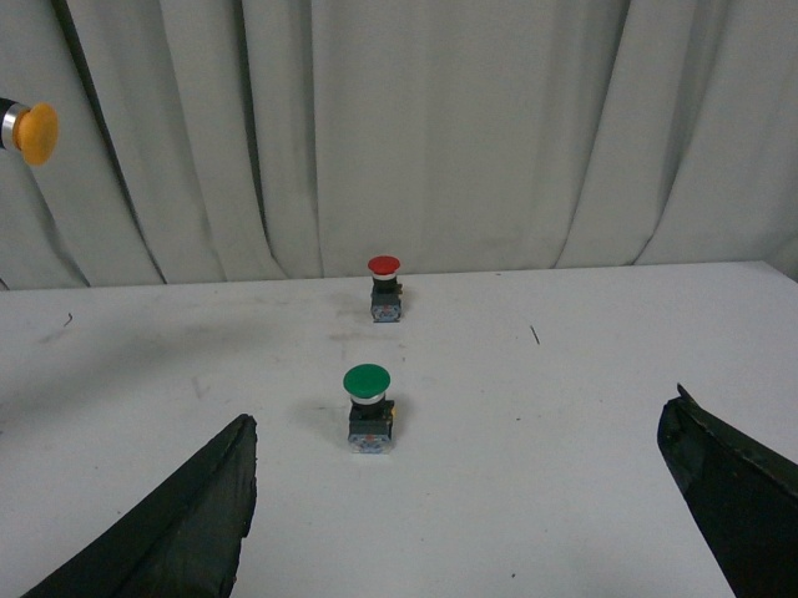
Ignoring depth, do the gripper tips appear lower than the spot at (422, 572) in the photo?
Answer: No.
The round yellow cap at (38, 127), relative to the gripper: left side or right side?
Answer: Left.
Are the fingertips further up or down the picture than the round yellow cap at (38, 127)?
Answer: Down.
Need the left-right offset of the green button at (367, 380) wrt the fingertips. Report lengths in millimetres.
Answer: Left 35 millimetres.
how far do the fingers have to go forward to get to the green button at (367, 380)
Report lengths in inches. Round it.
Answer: 9 inches.
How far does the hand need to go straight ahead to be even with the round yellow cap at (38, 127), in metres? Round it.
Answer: 0.25 metres.
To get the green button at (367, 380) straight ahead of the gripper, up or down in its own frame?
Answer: Down.
